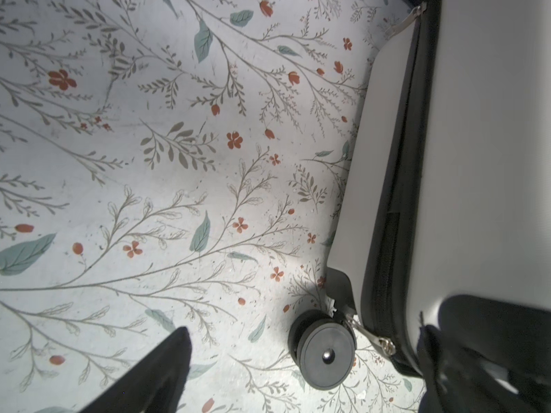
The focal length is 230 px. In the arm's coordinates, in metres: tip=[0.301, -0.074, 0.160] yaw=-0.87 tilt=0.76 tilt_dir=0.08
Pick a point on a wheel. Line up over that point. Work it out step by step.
Wheel: at (321, 340)
Going straight down, the gripper lands at: (226, 283)
Gap right in the picture ≈ 0.081 m
Gap up in the picture ≈ -0.051 m
Picture right, in the arm's axes = (cos(yaw), sin(yaw)) = (cos(-0.87), sin(-0.87)) = (0.645, -0.764)
Picture up, in the arm's axes = (-sin(yaw), cos(yaw)) = (0.764, 0.645)
Move = gap right * picture right + gap up * picture up = 0.081 * (0.645, -0.764) + (-0.051) * (0.764, 0.645) = (0.013, -0.095) m
Goal = tip + move = (0.301, -0.074) + (0.013, -0.095) = (0.314, -0.169) m
Length of the move = sqrt(0.013^2 + (-0.095)^2) = 0.096 m
Lined up already (within 0.02 m)? 0.096 >= 0.02, so no
